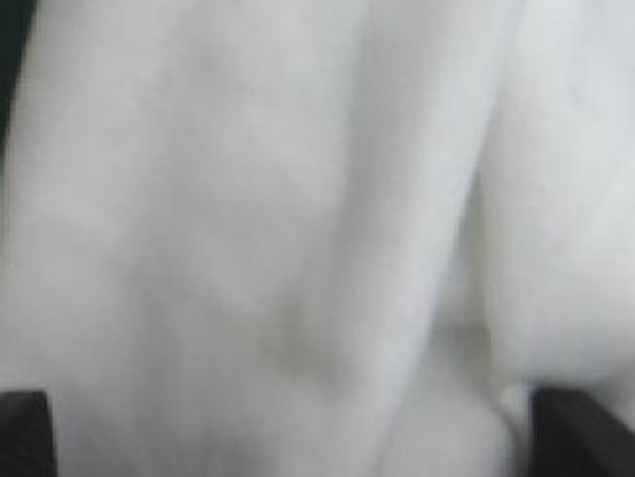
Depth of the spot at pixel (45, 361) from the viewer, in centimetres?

11.7 cm

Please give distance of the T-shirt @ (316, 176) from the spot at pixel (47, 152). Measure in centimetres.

3.3 cm

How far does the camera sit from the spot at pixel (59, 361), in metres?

0.117 m

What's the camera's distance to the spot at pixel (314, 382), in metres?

0.109 m

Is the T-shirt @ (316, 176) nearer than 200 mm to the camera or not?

Yes

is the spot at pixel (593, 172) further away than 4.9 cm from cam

Yes

